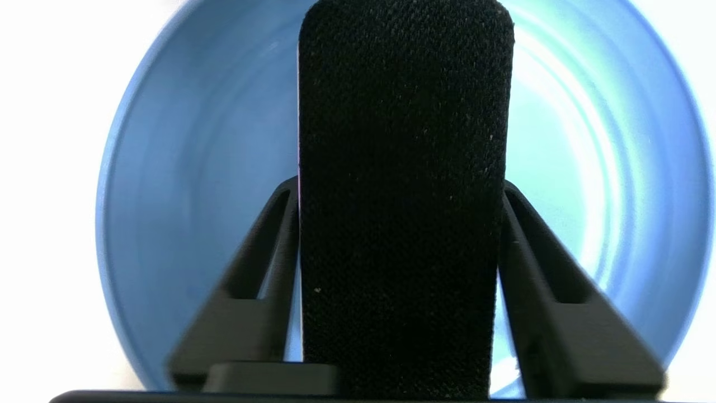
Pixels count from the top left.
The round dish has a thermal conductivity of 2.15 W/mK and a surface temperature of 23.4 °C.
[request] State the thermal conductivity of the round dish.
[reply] 2.15 W/mK
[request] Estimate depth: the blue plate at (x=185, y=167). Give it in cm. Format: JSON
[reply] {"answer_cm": 13.1}
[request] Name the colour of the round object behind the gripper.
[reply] Blue
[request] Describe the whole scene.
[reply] A round blue dish, like a plate or shallow bowl, sits on a white surface. A black, fuzzy-textured part, apparently belonging to the gripper, covers the middle of the view, with dark gripper parts on either side of it. The right side of the dish looks brighter than the left.
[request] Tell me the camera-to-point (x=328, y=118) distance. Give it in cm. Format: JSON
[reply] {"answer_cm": 9.3}
